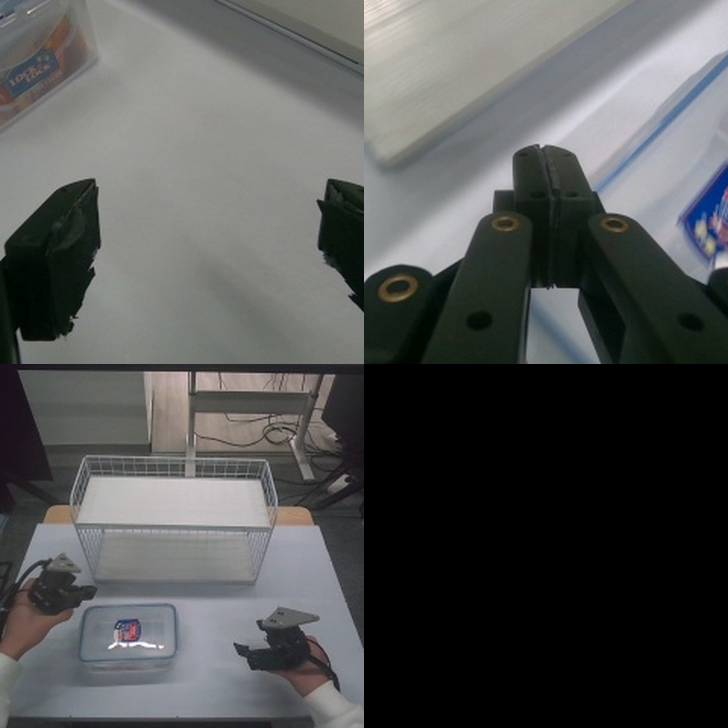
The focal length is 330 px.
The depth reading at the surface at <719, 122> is 10 in.
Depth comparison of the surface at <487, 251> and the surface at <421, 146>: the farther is the surface at <421, 146>.
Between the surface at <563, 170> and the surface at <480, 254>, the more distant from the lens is the surface at <563, 170>.
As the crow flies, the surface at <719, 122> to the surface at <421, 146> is 9 in.
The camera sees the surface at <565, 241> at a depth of 3 in.
